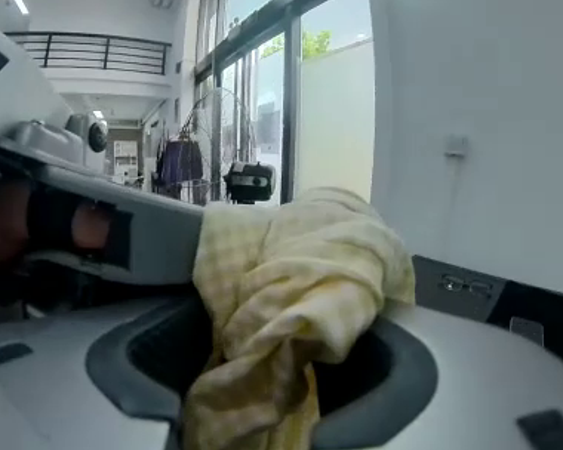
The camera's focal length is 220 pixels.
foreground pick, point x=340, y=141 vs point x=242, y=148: point x=340, y=141
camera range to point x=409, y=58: 2.5 feet
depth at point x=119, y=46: 9.3 feet
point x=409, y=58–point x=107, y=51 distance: 17.2 feet
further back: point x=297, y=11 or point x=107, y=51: point x=107, y=51
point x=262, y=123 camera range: 7.0 feet
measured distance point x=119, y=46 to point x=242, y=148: 12.7 feet
